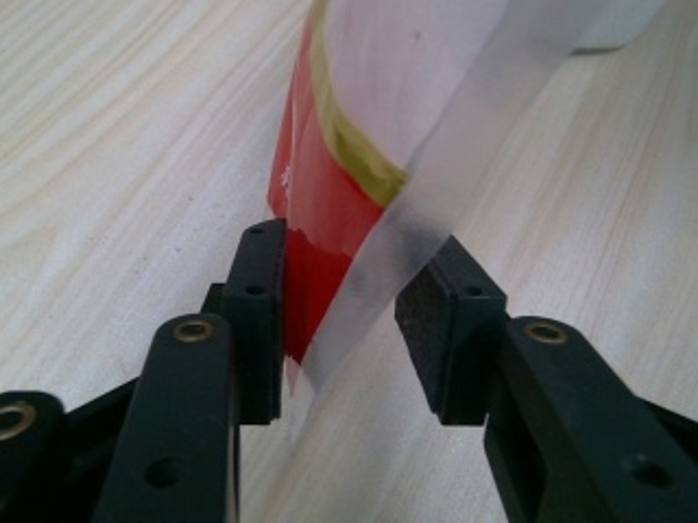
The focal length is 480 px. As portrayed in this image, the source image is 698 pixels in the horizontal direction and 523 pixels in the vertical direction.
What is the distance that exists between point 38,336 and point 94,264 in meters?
0.03

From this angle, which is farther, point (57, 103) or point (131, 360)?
point (57, 103)

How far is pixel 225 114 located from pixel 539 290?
127mm

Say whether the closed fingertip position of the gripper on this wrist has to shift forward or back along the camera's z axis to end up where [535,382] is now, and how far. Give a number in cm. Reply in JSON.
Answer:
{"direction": "back", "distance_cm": 4.9}

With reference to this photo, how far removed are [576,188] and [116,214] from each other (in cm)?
16.2

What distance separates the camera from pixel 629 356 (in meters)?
0.15

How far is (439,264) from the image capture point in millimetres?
90

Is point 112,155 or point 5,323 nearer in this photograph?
point 5,323

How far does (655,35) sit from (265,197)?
18.6cm

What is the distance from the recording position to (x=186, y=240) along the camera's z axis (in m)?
0.15

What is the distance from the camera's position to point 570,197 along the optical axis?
175mm

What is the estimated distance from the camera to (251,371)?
80 millimetres

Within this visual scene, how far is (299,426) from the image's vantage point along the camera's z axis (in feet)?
0.43

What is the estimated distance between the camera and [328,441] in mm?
132

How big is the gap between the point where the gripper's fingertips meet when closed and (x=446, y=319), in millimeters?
37

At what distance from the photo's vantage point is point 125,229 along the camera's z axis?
0.15 metres

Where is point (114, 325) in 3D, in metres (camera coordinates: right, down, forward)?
(-0.071, 0.019, 0.138)

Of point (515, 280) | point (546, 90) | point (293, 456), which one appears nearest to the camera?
point (293, 456)

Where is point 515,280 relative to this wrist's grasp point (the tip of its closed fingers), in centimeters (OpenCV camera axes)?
(5.3, -0.1, 4.5)

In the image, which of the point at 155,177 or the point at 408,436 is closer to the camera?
the point at 408,436

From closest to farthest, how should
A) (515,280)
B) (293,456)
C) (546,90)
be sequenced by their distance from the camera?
(293,456)
(515,280)
(546,90)

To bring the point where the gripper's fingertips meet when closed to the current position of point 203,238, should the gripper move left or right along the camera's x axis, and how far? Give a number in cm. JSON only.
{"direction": "left", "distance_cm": 4.9}

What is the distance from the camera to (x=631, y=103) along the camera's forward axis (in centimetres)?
19.6

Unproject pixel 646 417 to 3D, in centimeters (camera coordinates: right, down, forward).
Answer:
(3.5, 1.8, 5.8)

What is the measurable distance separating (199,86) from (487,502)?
0.558ft

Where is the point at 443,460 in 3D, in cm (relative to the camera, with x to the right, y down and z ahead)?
(2.6, 5.6, 13.4)

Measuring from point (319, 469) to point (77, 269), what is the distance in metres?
0.10
